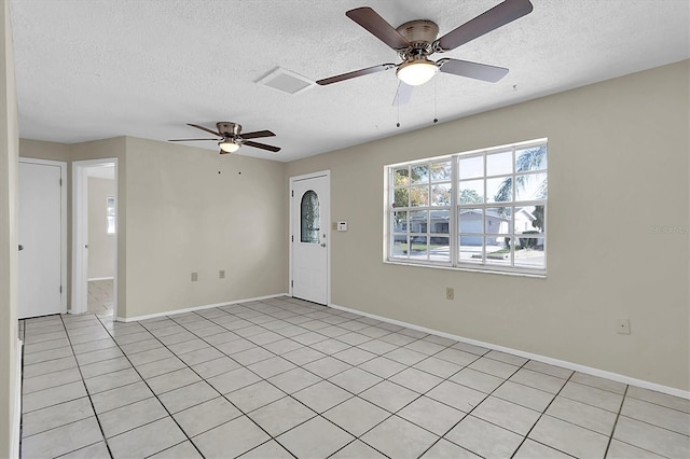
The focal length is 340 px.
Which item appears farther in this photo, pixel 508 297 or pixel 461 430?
pixel 508 297

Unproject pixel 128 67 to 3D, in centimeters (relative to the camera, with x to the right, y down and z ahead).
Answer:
(-160, -120, 250)

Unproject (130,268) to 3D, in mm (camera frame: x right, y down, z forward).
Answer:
(-2791, 513, 4406)

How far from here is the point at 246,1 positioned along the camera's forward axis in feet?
5.87

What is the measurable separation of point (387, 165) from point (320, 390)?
288 centimetres

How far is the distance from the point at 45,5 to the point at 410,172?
3.52 meters

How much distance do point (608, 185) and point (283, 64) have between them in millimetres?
2745

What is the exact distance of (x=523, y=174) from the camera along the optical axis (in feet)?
10.8

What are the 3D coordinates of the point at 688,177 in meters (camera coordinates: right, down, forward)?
(2.45, -0.37, 2.41)

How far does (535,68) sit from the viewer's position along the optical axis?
2525 millimetres

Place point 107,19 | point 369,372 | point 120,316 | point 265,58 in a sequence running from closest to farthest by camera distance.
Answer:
point 107,19 < point 265,58 < point 369,372 < point 120,316

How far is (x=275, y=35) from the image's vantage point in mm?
2086

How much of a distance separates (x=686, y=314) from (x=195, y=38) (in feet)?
12.6

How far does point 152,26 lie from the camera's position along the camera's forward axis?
2006 mm

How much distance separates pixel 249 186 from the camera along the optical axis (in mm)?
5652

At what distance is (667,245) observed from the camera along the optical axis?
2.49m

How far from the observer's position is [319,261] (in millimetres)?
5438

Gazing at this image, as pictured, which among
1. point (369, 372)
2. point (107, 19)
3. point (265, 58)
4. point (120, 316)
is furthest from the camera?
point (120, 316)

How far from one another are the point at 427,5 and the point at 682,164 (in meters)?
2.20

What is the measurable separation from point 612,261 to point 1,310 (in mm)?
3824

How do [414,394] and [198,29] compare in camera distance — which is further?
[414,394]

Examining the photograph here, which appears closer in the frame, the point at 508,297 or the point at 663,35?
the point at 663,35

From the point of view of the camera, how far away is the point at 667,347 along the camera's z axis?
8.16 ft
